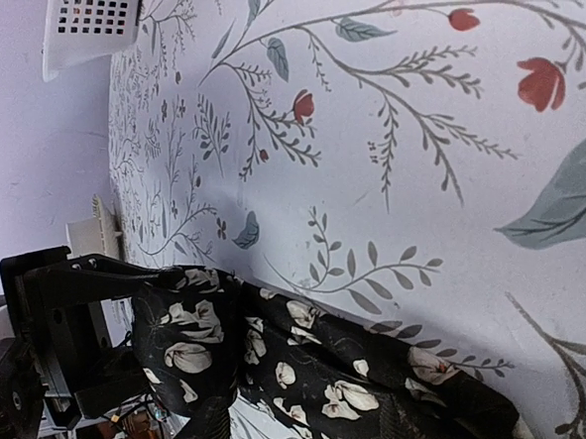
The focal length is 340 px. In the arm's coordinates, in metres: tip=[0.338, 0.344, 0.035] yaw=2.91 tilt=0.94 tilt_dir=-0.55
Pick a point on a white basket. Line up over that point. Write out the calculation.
White basket: pixel (86, 30)
Where the gripper would land: (349, 385)
Error right in the image ≈ -0.302 m
Error up in the image ≈ 0.240 m
Image right, in the arm's axes = (cos(yaw), sin(yaw)) = (cos(2.91), sin(2.91)) = (-0.973, 0.230)
Image up, in the arm's axes = (-sin(yaw), cos(yaw)) = (-0.230, -0.973)
Move = error right × image right + error up × image up = -0.302 × (-0.973, 0.230) + 0.240 × (-0.230, -0.973) = (0.239, -0.303) m
Target = tip + move = (0.338, 0.344) + (0.239, -0.303) = (0.577, 0.041) m
Length of the move = √(0.239² + (-0.303)²) = 0.386 m
Lined up before moving (within 0.02 m)? 0.386 ≥ 0.02, so no
